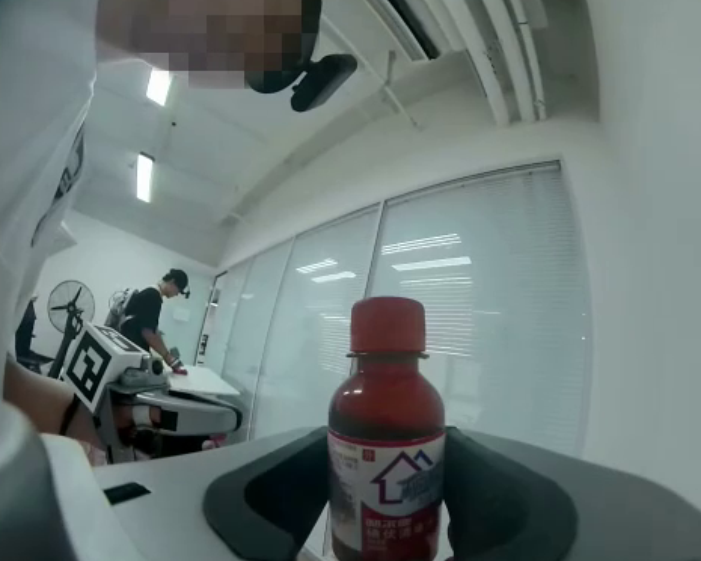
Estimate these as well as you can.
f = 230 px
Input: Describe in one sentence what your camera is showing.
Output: A small reddish-brown bottle with a red cap sits between dark gripper jaws in a white room with blind-covered glass panels, while one person leans in close and another works at a table in the background.
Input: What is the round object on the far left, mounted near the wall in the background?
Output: It is a fan.
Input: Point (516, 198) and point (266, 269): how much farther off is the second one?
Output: 1.6 meters behind.
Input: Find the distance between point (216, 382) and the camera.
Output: Estimated at 2.0 meters.
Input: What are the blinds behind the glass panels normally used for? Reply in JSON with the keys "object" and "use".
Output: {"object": "blinds", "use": "blocking light and giving privacy"}
